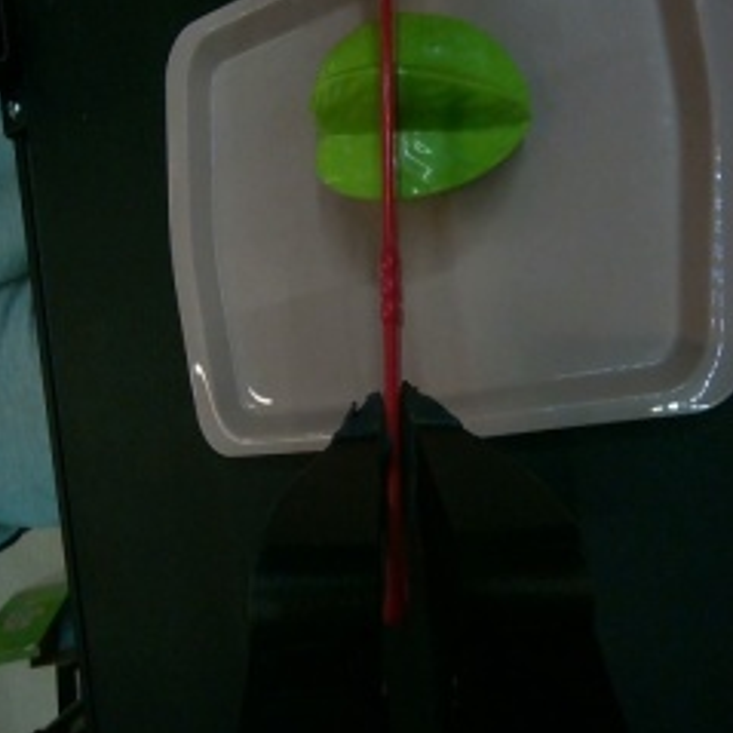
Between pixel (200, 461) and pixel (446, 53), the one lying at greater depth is pixel (200, 461).
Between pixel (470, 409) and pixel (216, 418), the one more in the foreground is pixel (470, 409).
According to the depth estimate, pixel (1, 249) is 0.481 m from the camera.
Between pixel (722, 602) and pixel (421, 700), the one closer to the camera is pixel (722, 602).
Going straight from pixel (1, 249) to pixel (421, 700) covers 0.517 m.
